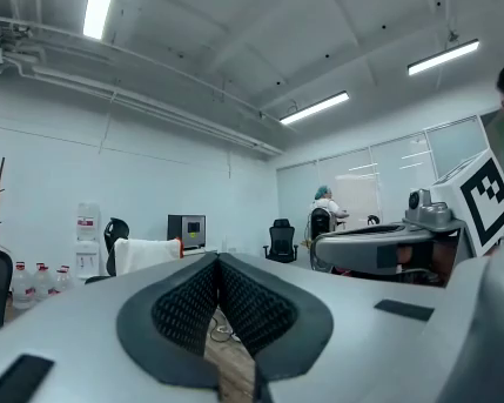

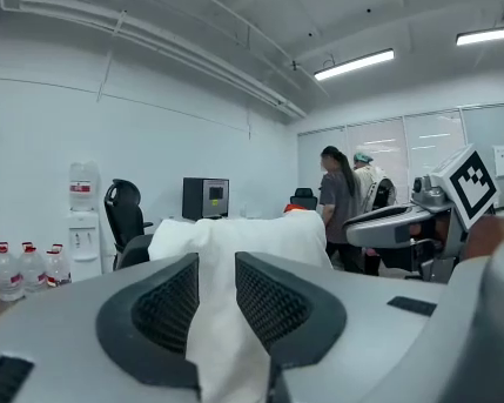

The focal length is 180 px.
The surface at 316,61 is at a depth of 9.1 ft.
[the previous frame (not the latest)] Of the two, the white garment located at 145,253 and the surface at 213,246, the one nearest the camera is the white garment located at 145,253.
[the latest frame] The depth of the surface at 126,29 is 3.1 ft.
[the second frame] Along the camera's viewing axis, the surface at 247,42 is 6.6 ft out.
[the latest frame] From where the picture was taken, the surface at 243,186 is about 9.7 ft away.
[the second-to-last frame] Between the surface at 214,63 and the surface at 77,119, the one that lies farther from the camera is the surface at 214,63.
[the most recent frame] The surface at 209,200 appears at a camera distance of 6.0 ft.
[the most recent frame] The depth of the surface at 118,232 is 3.6 ft.
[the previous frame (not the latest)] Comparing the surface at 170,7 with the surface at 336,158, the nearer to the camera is the surface at 170,7.
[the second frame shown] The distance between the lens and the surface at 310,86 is 11.6 ft.
